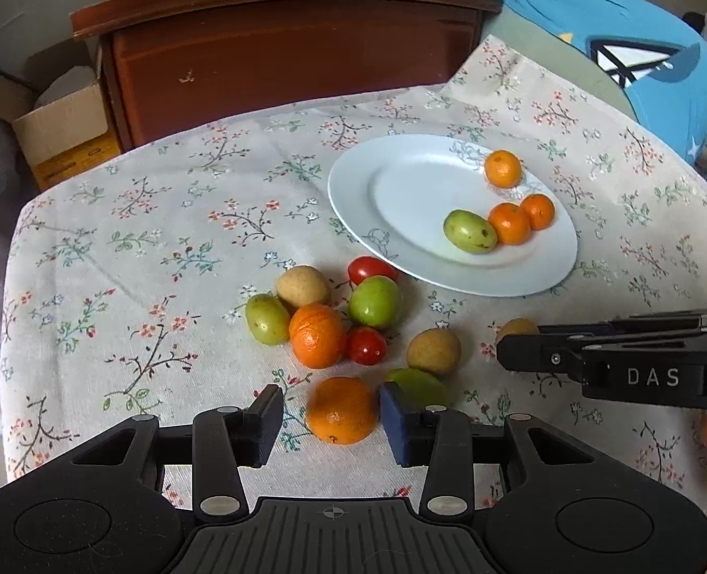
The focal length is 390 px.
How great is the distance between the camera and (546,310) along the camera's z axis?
23.8cm

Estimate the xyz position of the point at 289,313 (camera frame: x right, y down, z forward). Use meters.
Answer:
(-0.035, 0.015, 0.212)

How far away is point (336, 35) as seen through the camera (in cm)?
34.4

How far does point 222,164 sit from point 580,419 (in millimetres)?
337

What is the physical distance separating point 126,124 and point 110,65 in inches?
2.56

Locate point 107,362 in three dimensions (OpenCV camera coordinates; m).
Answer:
(-0.140, 0.043, 0.186)

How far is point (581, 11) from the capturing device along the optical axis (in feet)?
0.975

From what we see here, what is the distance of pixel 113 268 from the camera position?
23.4 centimetres

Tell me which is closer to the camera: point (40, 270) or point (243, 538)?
point (243, 538)

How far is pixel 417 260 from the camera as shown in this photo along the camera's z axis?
0.241 meters

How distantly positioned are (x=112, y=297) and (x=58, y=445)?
0.341 feet

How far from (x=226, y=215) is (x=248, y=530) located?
25.7cm

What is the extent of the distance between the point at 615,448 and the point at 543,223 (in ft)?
0.577

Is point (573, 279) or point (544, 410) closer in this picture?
point (544, 410)

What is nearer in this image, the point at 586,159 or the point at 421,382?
the point at 421,382

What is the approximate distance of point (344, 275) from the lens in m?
0.244

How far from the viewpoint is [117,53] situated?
0.818 feet

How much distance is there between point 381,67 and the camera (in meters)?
0.402

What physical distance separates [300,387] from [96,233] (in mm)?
211

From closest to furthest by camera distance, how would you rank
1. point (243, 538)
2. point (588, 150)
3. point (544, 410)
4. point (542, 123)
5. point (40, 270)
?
point (243, 538) → point (544, 410) → point (40, 270) → point (588, 150) → point (542, 123)

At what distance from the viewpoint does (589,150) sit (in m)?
0.367

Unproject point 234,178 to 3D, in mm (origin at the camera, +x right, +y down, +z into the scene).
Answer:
(-99, -92, 307)

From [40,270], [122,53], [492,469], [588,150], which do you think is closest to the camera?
[492,469]
